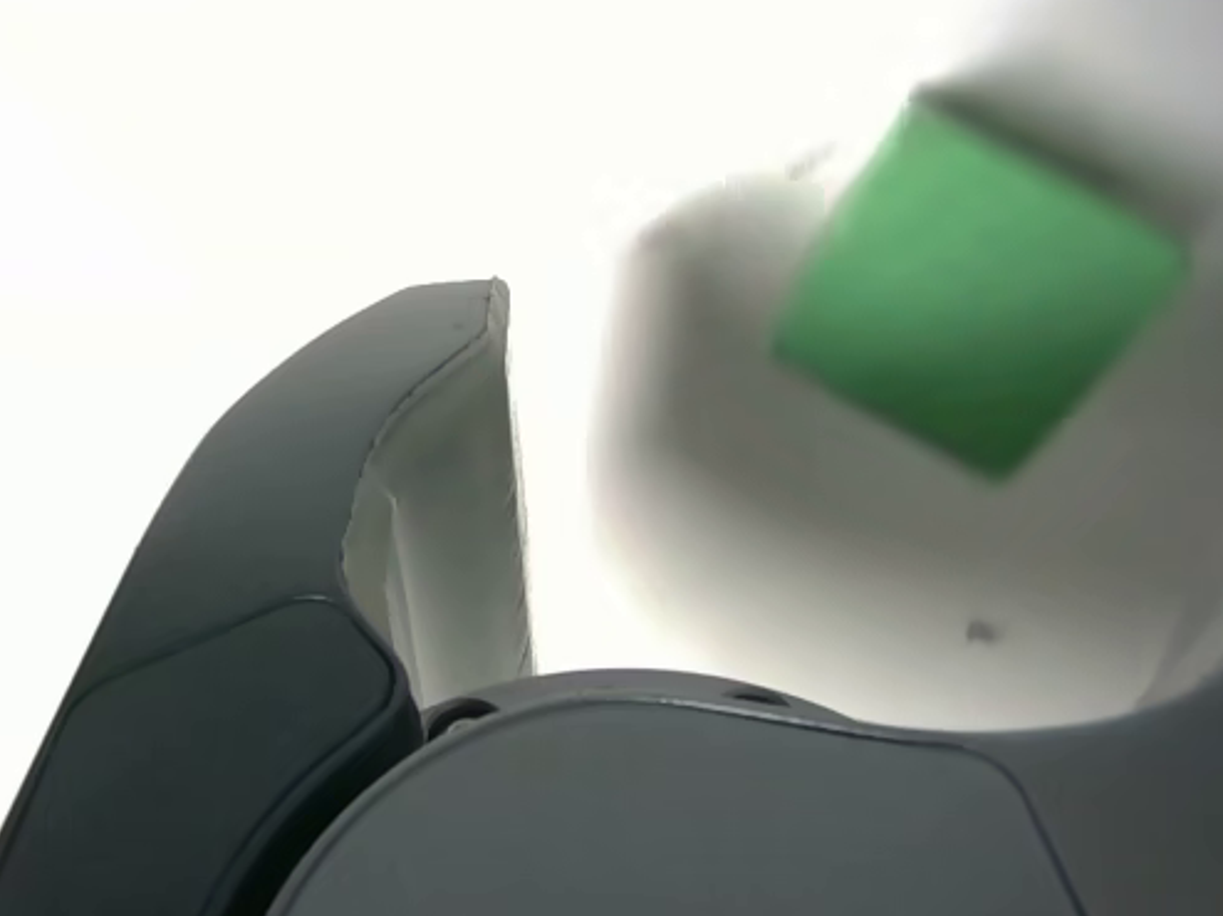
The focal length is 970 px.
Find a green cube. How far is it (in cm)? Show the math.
Location: (971, 285)
Edges: (832, 213), (1100, 374)
Size in pixels = √((1100 − 832)² + (374 − 213)²) = 313 px
Real size ≈ 4.2 cm
Depth = focal length × real size ÷ size in pixels = 970 × 4.2 ÷ 313 = 13.0 cm
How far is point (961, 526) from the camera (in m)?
0.183
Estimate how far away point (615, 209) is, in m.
0.186
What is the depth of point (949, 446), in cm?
14.0
